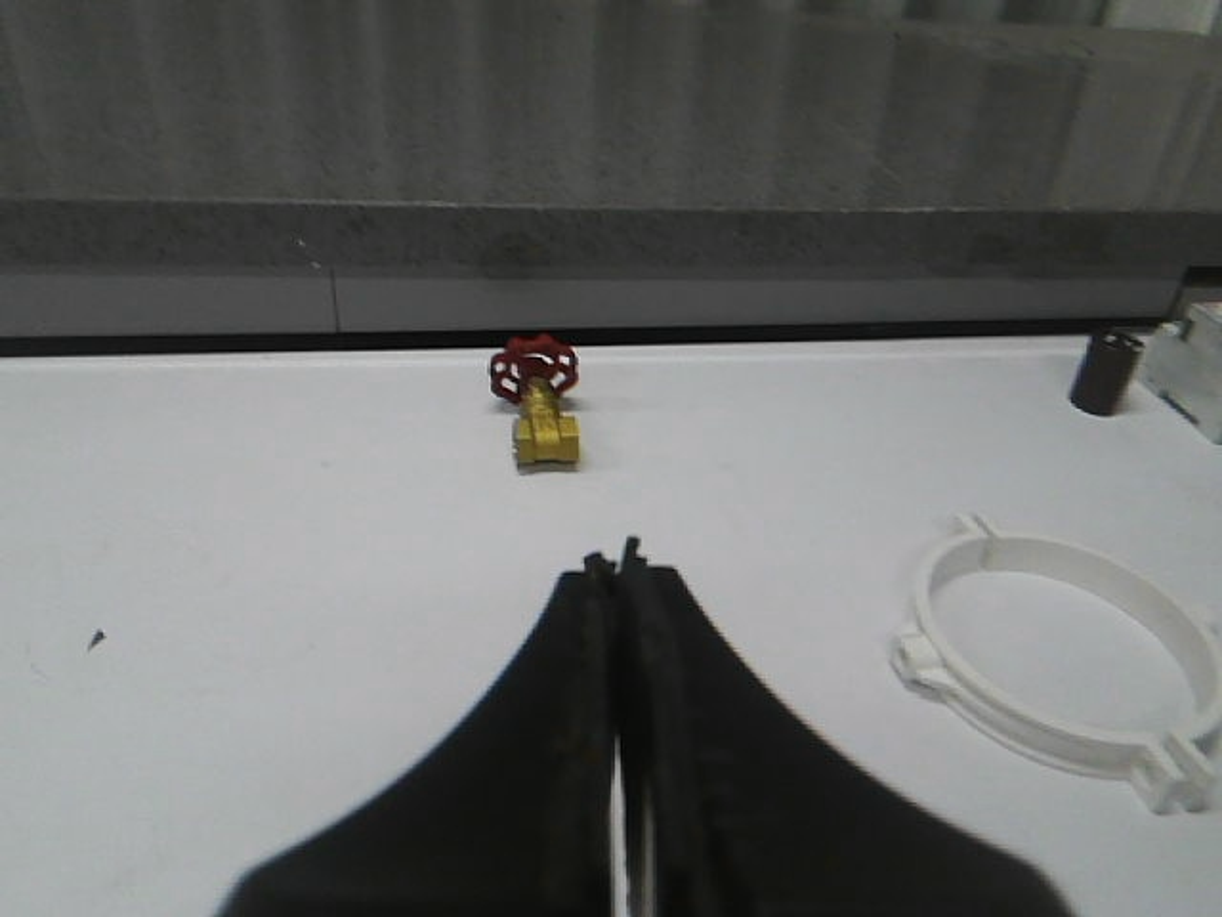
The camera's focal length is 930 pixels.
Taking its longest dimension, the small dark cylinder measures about 5 cm.
